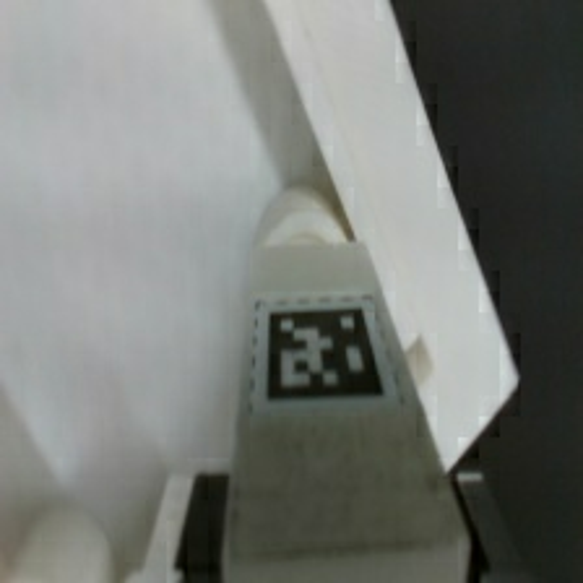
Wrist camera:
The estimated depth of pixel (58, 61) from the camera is 5.3 inches.
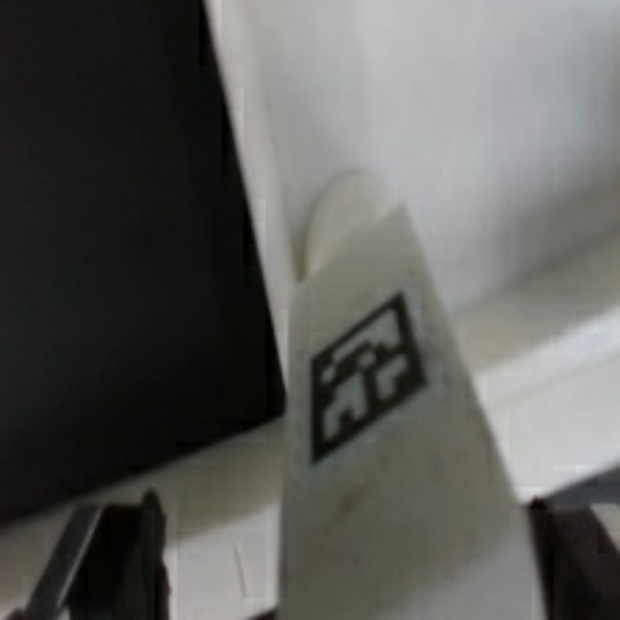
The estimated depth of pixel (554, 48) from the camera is 5.3 inches.
